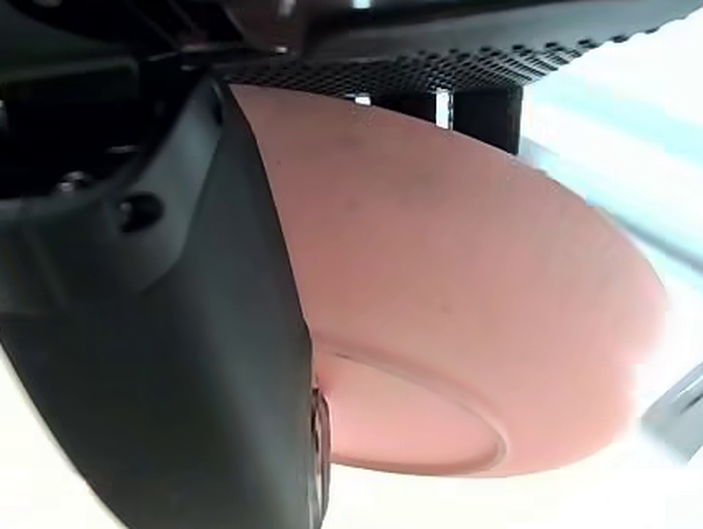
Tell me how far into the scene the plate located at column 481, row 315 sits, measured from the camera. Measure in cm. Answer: About 8.9 centimetres.
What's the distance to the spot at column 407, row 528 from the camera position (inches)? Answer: About 19.8 inches.
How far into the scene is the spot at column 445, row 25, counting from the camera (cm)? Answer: About 5.3 centimetres.
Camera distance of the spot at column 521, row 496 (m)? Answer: About 0.546 metres.
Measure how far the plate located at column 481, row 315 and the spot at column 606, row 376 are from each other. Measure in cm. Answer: About 3.6 centimetres.
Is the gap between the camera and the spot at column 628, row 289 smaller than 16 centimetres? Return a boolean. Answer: True
